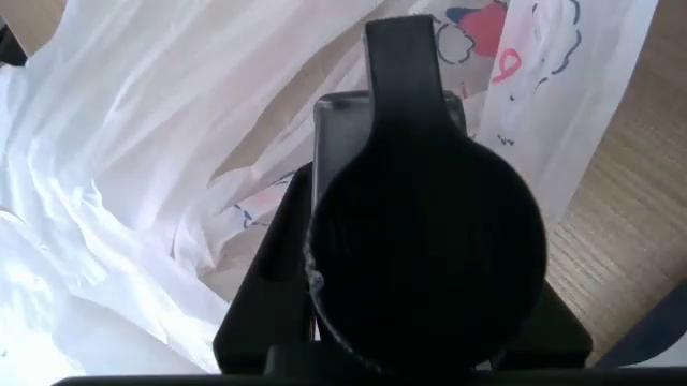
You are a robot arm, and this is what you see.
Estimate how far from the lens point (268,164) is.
It's about 20.6 centimeters away.
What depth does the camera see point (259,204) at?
I'd estimate 20.5 centimeters.
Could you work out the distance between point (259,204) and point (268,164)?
Looks like 2.4 centimeters.
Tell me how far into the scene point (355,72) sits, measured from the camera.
The camera is 20.6 centimeters from point (355,72).
